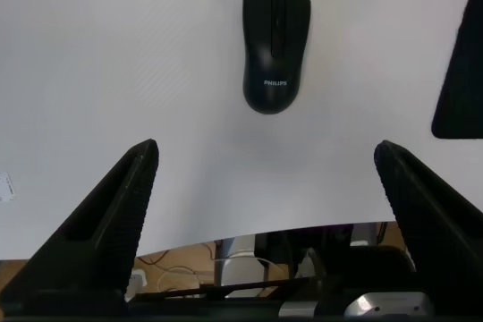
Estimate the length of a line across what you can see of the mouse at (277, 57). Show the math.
Real span ≈ 5.1 cm
Opposite edges: (245, 57), (302, 57)
Span in the image = 302 − 245 = 57 px
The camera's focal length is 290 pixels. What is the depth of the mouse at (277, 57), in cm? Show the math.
Distance from the camera = focal length × real span ÷ span in the image = 290 × 5.1 ÷ 57 = 25.9 cm
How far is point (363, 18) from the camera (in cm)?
27.2
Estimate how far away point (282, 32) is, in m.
0.245
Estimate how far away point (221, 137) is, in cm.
31.2
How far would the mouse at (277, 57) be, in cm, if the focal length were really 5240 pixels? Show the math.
Distance from the camera = focal length × real span ÷ span in the image = 5240 × 5.1 ÷ 57 = 468.8 cm
